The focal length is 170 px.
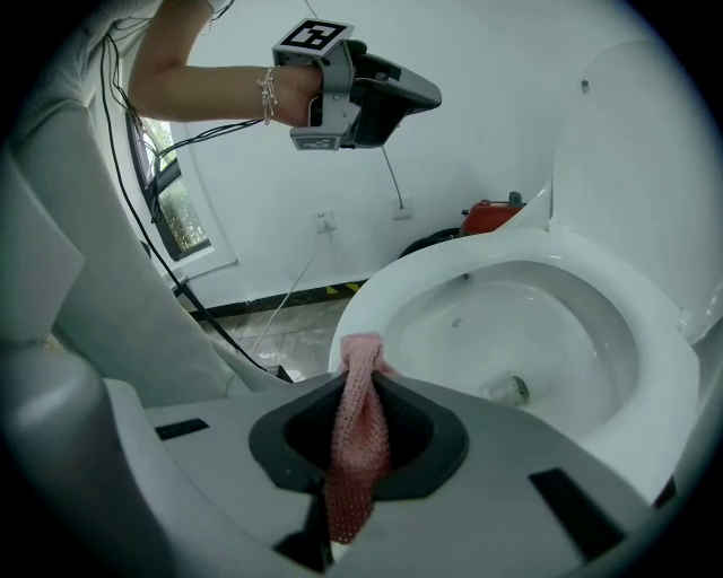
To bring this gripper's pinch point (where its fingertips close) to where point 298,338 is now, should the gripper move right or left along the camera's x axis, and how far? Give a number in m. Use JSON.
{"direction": "left", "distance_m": 0.282}

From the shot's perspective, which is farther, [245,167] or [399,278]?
[245,167]

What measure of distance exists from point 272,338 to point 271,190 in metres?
0.686

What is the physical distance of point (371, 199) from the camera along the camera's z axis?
674 millimetres

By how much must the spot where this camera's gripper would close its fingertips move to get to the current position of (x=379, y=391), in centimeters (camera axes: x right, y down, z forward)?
(1.7, 0.6, -1.6)

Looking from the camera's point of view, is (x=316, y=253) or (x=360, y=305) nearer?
(x=360, y=305)

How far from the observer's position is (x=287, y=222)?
0.714m

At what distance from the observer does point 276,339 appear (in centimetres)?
75.8

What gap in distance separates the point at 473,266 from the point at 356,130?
23.4 cm

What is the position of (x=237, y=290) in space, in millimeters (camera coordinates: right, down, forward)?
(-738, 11, 891)

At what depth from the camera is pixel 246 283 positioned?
87.0cm

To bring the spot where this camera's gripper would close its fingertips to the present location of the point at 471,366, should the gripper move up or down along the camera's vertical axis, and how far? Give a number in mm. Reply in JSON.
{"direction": "down", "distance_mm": 64}

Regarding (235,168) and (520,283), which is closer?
(520,283)

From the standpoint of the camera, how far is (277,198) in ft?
2.149

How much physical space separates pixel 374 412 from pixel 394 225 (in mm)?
751

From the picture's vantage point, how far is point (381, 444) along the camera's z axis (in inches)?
2.86

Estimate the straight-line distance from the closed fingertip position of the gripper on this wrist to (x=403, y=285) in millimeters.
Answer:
117

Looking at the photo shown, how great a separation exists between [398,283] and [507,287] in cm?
24.4

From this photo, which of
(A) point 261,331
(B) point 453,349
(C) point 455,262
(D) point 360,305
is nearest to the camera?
(D) point 360,305

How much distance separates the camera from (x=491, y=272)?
0.264m

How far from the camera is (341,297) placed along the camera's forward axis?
90.2 cm

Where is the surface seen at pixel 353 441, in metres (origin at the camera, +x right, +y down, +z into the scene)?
(-0.005, 0.081, 0.073)

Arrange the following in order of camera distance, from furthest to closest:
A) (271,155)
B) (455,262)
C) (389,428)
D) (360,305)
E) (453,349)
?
(271,155), (453,349), (455,262), (360,305), (389,428)

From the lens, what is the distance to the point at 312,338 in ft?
2.403

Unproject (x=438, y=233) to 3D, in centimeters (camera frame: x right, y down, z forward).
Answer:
(35.9, -26.1, 74.0)

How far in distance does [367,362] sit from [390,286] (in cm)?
10.8

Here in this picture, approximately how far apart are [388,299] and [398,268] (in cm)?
5.9
